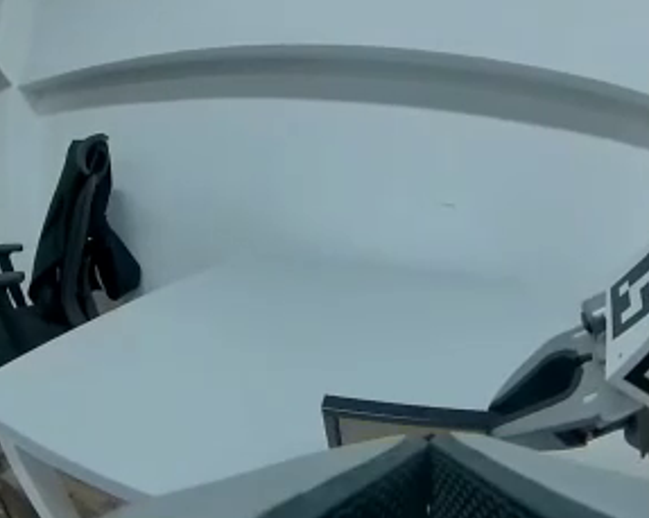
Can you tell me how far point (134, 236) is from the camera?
171.8cm

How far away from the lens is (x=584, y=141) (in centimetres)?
95.7

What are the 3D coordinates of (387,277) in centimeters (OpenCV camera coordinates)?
(19.9, 5.8, 108.3)

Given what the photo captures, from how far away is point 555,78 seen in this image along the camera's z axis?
90.0 centimetres

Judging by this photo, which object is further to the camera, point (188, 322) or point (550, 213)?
point (550, 213)

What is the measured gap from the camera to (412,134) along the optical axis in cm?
117.9

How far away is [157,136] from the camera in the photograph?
156.2cm

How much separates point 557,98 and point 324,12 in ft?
2.874

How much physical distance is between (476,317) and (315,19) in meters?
1.109

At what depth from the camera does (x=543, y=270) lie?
1.098 metres

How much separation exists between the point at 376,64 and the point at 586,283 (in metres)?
1.170

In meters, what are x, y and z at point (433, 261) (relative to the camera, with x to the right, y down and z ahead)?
(0.404, 0.007, 1.240)

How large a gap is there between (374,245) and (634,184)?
1041 millimetres

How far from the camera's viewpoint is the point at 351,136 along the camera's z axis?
1258 millimetres

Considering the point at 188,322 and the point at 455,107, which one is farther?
the point at 455,107

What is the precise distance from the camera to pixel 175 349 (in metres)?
0.588

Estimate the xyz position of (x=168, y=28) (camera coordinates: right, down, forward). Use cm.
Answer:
(-68.4, -92.3, 128.4)

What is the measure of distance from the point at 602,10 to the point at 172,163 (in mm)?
1795

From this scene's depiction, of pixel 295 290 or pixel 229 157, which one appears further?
pixel 229 157

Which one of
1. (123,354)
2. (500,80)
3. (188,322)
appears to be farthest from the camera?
(500,80)

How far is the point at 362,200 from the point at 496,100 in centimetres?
61.4

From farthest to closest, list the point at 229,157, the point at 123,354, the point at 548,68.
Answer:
the point at 229,157, the point at 548,68, the point at 123,354

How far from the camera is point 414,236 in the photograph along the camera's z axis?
49.04 inches
